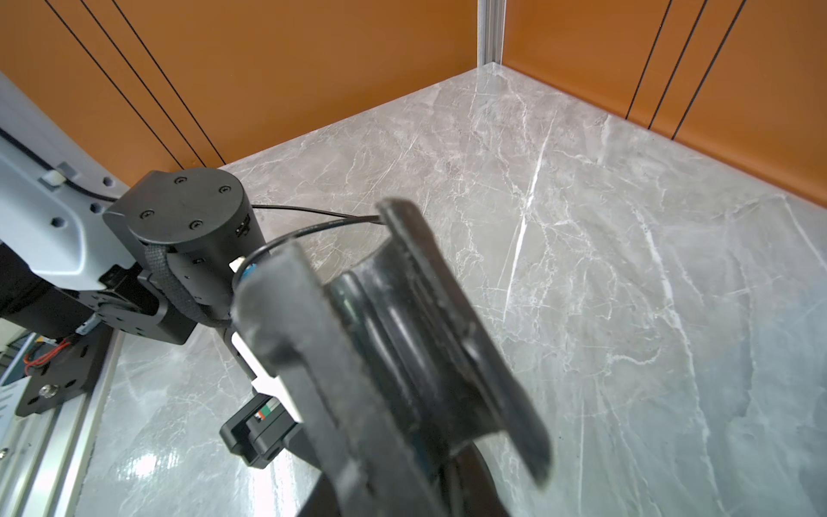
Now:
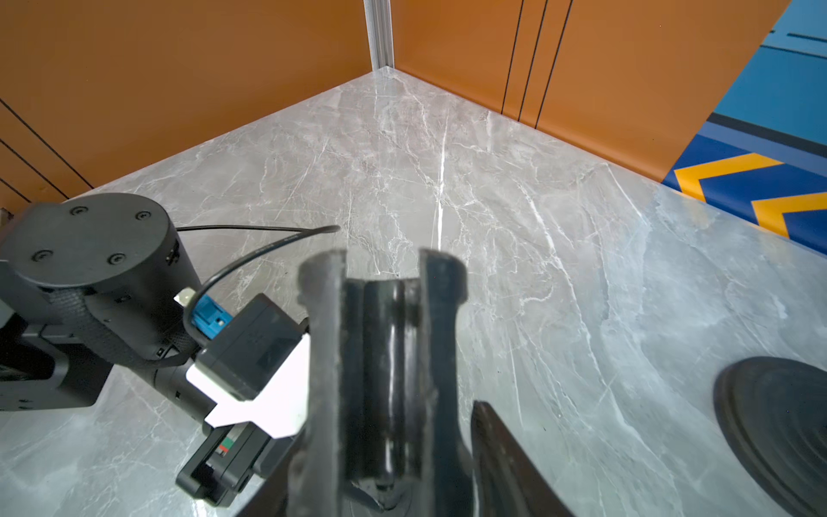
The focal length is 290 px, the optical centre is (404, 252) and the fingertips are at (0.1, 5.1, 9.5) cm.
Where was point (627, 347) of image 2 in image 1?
[774, 468]
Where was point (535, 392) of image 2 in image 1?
[606, 481]
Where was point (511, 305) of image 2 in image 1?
[593, 359]
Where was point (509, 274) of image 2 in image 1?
[599, 319]
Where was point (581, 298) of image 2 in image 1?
[703, 376]
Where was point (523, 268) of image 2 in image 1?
[619, 315]
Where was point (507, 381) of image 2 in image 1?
[569, 454]
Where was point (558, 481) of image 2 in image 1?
out of view
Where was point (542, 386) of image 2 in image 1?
[619, 477]
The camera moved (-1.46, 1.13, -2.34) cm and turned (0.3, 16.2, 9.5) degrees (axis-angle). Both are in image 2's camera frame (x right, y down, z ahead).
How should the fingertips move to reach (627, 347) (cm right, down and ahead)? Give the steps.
Same point in image 1: (774, 468)
Lens distortion: small, but non-square pixels can throw off triangulation
Depth ≈ 25.9 cm
Right of the camera ≈ 20.0 cm
Down from the camera ≈ 7.9 cm
From the fingertips = (right, down, depth) − fingertips = (20.0, 7.9, 25.9) − (0.1, 5.1, 9.5) = (19.9, 2.8, 16.4) cm
Would closing now pinch that exact spot? no
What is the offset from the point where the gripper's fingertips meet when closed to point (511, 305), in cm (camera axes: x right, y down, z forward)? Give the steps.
Same point in image 1: (593, 359)
Lens distortion: small, but non-square pixels can throw off triangulation
Depth ≈ 29.1 cm
Right of the camera ≈ 10.7 cm
Down from the camera ≈ 4.9 cm
From the fingertips = (right, down, depth) − fingertips = (10.7, 4.9, 29.1) − (0.1, 5.1, 9.5) = (10.6, -0.2, 19.6) cm
Would closing now pinch that exact spot? no
